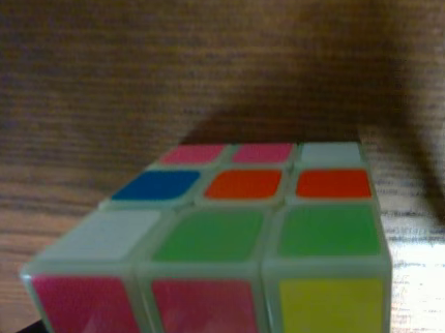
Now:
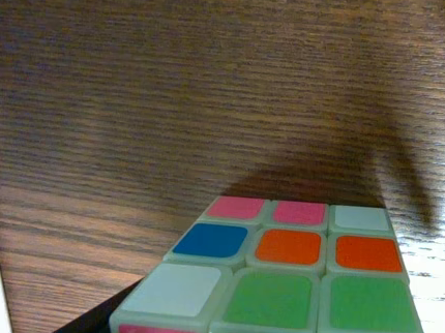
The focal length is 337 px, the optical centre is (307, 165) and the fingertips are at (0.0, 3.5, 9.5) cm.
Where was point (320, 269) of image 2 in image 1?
[276, 202]
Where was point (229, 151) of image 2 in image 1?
[180, 93]
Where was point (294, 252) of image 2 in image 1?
[249, 189]
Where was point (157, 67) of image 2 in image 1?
[84, 0]
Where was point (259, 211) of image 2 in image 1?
[217, 155]
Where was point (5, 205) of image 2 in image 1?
out of view
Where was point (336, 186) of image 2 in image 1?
[306, 124]
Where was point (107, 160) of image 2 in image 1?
[48, 118]
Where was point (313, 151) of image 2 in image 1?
[272, 84]
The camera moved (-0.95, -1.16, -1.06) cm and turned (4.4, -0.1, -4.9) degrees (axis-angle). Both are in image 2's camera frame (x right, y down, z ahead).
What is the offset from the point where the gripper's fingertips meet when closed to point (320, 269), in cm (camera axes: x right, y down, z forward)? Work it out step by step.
In image 1: (276, 202)
Lens distortion: small
Without the rotation = (276, 202) rotated by (-4.4, 0.1, 4.9) degrees = (272, 226)
Parallax in x = 272 - 320 = -48 px
Pixels from centre = 272 - 307 = -35 px
Depth = (focal length * move right - pixels from centre * move ahead) / parallax = (337 * (-0.95) - (-35) * (-1.06)) / (-48) = (-320.15 - 37.1) / (-48) = -357.25 / (-48) = 7.4 cm
Right of the camera = (x - centre x) * depth / focal length = (320 - 307) * 7.4 / 337 = 0.3 cm
Down from the camera = (y - centre y) * depth / focal length = (269 - 165) * 7.4 / 337 = 2.3 cm
From the fingertips = (right, down, depth) - fingertips = (0.3, 2.3, 7.4) - (0.0, 3.5, 9.5) = (0.3, -1.2, -2.1) cm
Would closing now pinch that exact spot? no
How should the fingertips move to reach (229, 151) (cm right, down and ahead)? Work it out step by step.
In image 1: (180, 93)
Lens distortion: small
Without the rotation = (180, 93) rotated by (-4.4, 0.1, 4.9) degrees = (188, 109)
Parallax in y = 109 - 151 = -42 px
Pixels from centre = 109 - 165 = -56 px
Depth = (focal length * move down - pixels from centre * move ahead) / parallax = (337 * (-1.16) - (-56) * (-1.06)) / (-42) = (-390.92 - 59.36) / (-42) = -450.28 / (-42) = 10.7 cm
Right of the camera = (x - centre x) * depth / focal length = (229 - 307) * 10.7 / 337 = -2.5 cm
Down from the camera = (y - centre y) * depth / focal length = (151 - 165) * 10.7 / 337 = -0.4 cm
From the fingertips = (right, down, depth) - fingertips = (-2.5, -0.4, 10.7) - (0.0, 3.5, 9.5) = (-2.5, -3.9, 1.2) cm
Would closing now pinch that exact spot? no
